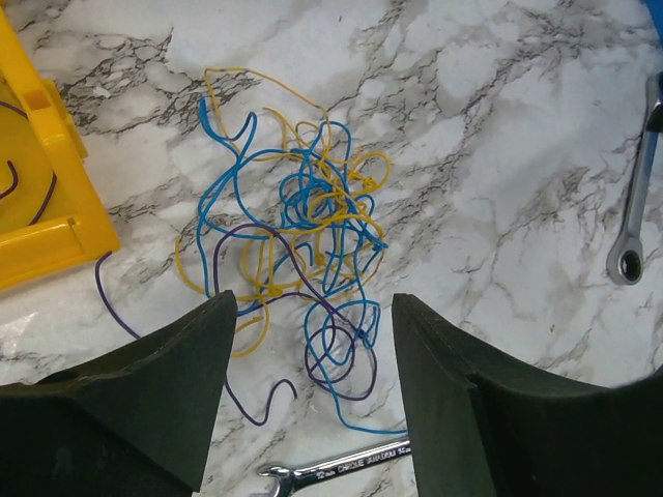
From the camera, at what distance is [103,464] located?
64mm

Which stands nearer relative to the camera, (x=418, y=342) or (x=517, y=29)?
(x=418, y=342)

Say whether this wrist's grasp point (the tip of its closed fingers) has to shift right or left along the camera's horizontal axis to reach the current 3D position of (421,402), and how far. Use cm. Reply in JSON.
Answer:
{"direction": "right", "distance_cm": 3.0}

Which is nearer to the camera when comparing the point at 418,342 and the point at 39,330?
the point at 418,342

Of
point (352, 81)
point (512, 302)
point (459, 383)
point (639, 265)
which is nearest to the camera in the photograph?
point (459, 383)

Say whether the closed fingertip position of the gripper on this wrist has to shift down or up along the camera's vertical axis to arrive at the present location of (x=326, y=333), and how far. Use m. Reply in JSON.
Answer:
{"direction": "down", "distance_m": 0.034}

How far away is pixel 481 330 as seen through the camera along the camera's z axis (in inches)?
12.30

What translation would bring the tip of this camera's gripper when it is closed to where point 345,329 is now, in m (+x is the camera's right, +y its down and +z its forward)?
(0.014, 0.032, 0.119)

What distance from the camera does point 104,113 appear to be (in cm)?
22.5

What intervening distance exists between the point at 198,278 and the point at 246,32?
16.0 centimetres

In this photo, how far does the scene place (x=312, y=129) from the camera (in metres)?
0.271

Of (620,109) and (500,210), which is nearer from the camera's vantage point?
(500,210)

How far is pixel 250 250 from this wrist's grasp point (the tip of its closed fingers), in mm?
113

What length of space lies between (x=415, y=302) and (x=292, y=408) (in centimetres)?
15.5

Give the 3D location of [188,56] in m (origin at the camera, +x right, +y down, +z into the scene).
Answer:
(-0.089, -0.120, 0.244)

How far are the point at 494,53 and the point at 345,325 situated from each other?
26.1 centimetres

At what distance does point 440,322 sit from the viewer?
11.1cm

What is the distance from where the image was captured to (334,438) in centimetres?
26.2

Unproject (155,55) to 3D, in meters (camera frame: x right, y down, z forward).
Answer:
(-0.105, -0.117, 0.237)

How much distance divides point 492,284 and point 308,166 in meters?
0.172

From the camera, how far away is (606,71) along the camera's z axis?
1.288ft

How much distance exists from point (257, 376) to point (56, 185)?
15.3 cm

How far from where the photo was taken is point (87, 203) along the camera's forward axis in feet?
0.561

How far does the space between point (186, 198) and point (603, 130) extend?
38.4 centimetres

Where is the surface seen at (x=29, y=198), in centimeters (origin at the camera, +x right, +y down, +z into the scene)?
(-15.7, -2.8, 20.6)

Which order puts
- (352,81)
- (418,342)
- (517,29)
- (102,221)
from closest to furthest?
(418,342) → (102,221) → (352,81) → (517,29)

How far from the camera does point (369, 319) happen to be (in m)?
0.277
